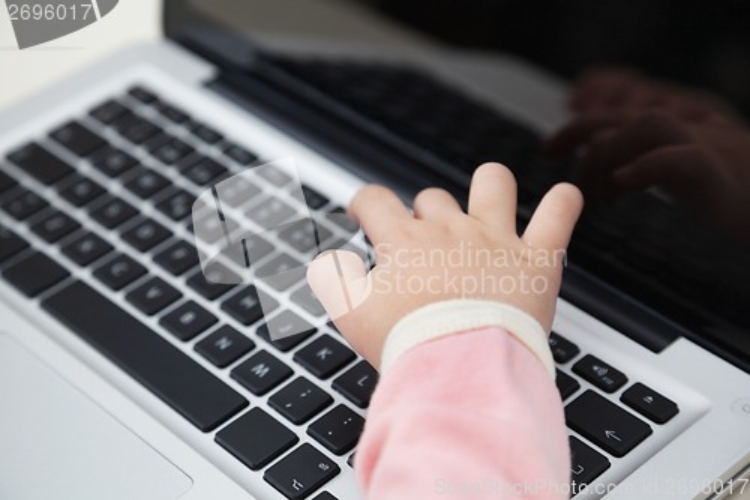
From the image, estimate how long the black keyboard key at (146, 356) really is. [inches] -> 3.3 inches
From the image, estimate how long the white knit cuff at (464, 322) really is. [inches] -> 2.1 inches
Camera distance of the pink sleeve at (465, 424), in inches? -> 21.8 inches
